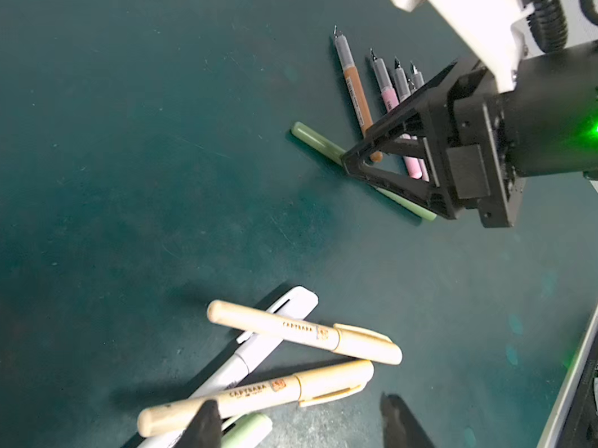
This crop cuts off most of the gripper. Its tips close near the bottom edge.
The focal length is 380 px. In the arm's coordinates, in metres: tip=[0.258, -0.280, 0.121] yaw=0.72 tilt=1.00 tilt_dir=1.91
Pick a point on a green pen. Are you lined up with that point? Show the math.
Green pen: at (304, 133)
Where the gripper would land if it went straight down: (190, 411)
Error right in the picture ≈ 0.068 m
Error up in the picture ≈ 0.167 m
Picture right, in the arm's axes = (cos(yaw), sin(yaw)) = (cos(0.72), sin(0.72)) = (0.752, 0.659)
Picture up, in the arm's axes = (-sin(yaw), cos(yaw)) = (-0.659, 0.752)
Move = error right × picture right + error up × picture up = 0.068 × (0.752, 0.659) + 0.167 × (-0.659, 0.752) = (-0.059, 0.170) m
Target = tip + move = (0.258, -0.280) + (-0.059, 0.170) = (0.199, -0.110) m
Distance to move = √((-0.059)² + 0.170²) = 0.180 m
Lined up (within 0.02 m)? 0.180 ≥ 0.02, so no
